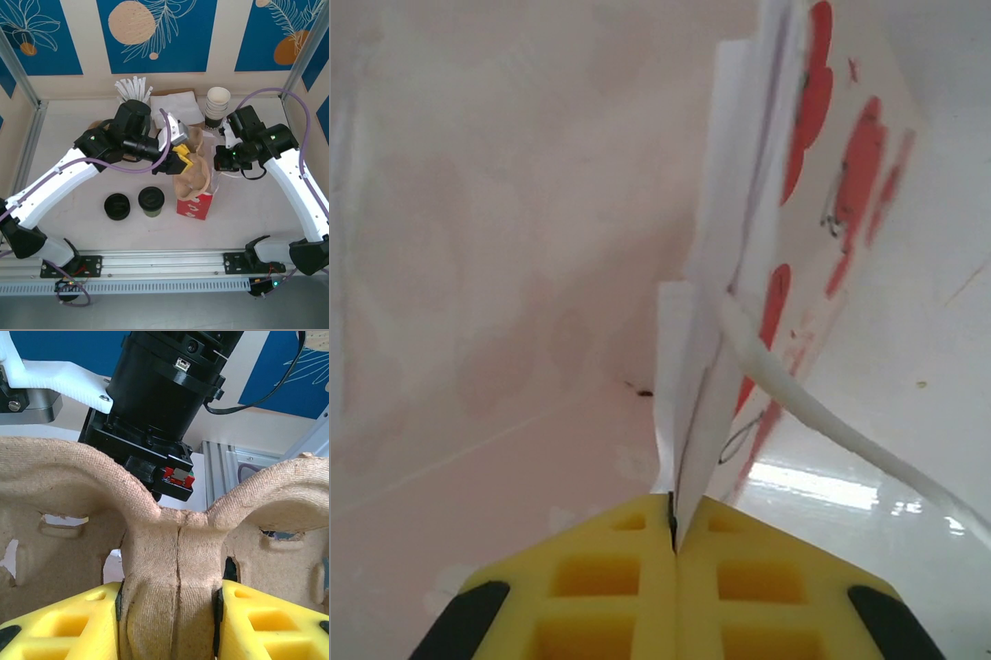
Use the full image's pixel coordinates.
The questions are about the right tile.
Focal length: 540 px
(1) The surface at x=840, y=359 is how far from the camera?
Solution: 31.8 centimeters
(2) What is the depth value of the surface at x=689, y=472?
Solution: 8.9 centimeters
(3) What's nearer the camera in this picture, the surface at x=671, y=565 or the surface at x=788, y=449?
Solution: the surface at x=671, y=565
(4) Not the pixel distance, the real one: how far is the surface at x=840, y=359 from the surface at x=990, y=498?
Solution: 11.4 centimeters
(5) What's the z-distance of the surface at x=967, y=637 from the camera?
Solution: 31.5 centimeters
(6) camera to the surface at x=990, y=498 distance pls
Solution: 30.1 centimeters
